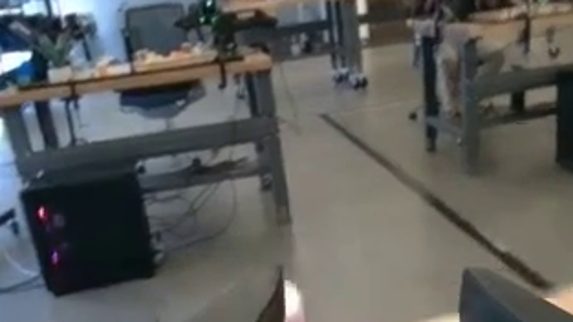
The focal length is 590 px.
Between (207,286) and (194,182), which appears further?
(194,182)

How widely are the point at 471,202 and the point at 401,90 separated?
2.289 metres

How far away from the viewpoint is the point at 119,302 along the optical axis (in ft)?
7.800

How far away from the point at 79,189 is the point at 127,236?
27.8 cm

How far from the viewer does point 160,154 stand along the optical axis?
2712 mm

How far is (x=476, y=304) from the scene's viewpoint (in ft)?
0.305

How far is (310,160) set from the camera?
3735 mm

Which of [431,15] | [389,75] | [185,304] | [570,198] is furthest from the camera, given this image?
[389,75]

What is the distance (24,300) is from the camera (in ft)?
8.221

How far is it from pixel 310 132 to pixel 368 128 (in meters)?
0.426

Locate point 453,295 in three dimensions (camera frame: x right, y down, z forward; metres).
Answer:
(0.589, 0.476, 2.036)

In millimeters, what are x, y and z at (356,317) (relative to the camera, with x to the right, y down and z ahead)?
(241, 540, 2007)

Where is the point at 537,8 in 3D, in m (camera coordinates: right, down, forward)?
(1.354, -0.824, 3.146)

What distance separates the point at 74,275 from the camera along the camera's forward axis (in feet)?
8.394

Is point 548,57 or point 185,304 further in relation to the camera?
point 548,57

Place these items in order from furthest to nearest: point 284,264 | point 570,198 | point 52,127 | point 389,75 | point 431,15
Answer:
point 389,75, point 431,15, point 52,127, point 570,198, point 284,264

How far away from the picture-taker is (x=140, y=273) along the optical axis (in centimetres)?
260.2

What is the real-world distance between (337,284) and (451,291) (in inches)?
17.02

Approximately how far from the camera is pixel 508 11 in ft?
10.332

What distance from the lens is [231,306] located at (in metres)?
0.085

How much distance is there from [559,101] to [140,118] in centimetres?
224.6

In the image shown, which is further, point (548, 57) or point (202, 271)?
point (548, 57)

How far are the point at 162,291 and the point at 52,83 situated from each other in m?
1.030
